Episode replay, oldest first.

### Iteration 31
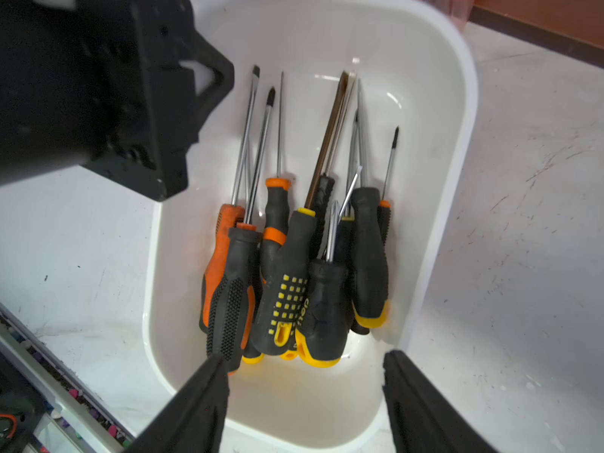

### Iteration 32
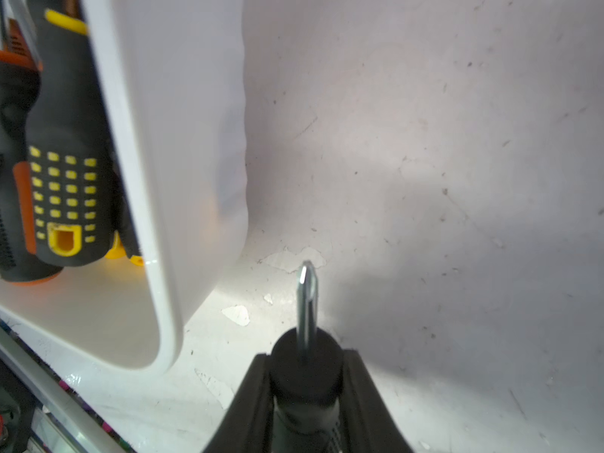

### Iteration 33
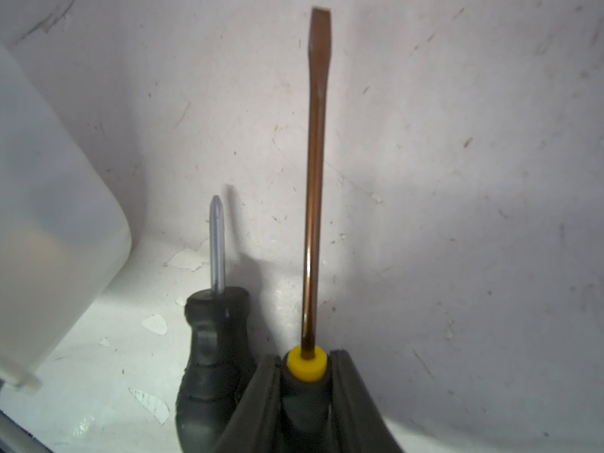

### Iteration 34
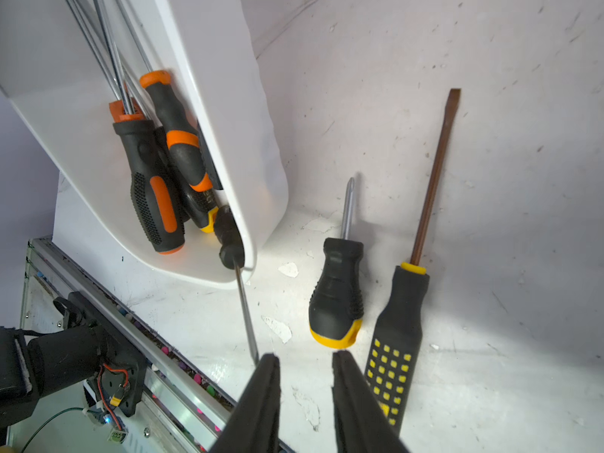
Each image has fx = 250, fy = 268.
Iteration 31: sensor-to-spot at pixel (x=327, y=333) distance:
16 centimetres
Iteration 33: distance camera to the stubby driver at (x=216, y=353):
10 centimetres
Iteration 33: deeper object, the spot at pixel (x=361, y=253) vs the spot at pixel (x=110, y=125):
the spot at pixel (x=110, y=125)
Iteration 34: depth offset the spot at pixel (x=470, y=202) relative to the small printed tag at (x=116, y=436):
-15 centimetres
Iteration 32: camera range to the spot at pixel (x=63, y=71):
9 centimetres
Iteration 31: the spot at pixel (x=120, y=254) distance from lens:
27 centimetres
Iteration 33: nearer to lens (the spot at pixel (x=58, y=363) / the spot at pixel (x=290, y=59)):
the spot at pixel (x=290, y=59)
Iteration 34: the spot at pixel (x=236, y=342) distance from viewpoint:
23 centimetres
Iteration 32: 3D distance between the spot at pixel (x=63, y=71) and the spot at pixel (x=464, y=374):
19 centimetres
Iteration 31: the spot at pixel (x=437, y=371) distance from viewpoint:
20 centimetres
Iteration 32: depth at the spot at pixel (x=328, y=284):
12 centimetres
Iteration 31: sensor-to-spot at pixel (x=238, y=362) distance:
18 centimetres
